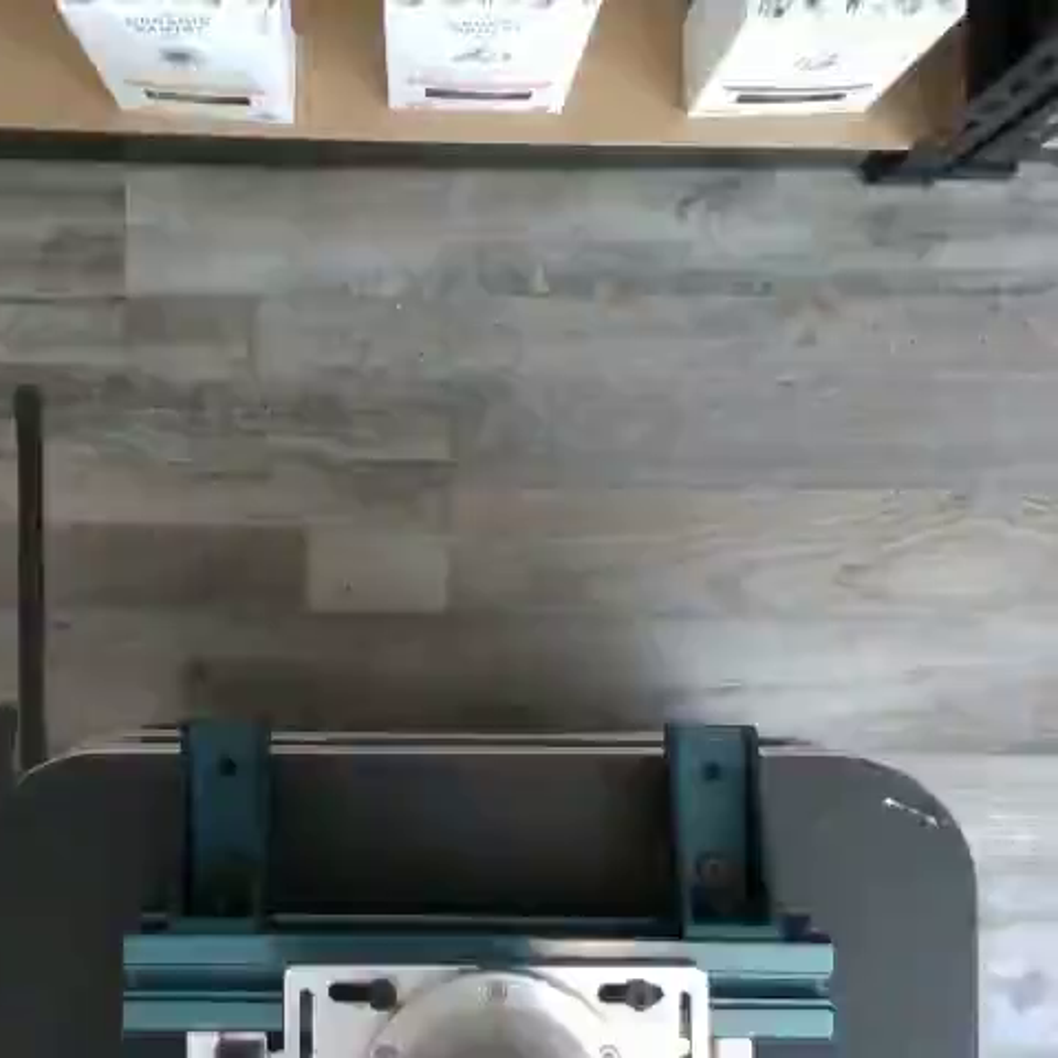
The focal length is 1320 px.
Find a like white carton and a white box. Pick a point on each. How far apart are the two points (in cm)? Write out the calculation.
Like white carton: at (179, 56), depth: about 80.9 cm
White box: at (761, 56), depth: about 79.4 cm
Gap across the image: about 34.8 cm
Depth gap = 80.9 - 79.4 = 1.5 cm
Distance = sqrt(gap across the image^2 + depth gap^2) = sqrt(34.8^2 + 1.5^2) = 34.8 cm
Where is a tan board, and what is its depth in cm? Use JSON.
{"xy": [27, 78], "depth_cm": 92.9}
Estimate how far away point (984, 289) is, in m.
0.978
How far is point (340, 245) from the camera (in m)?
0.995
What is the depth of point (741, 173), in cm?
98.6
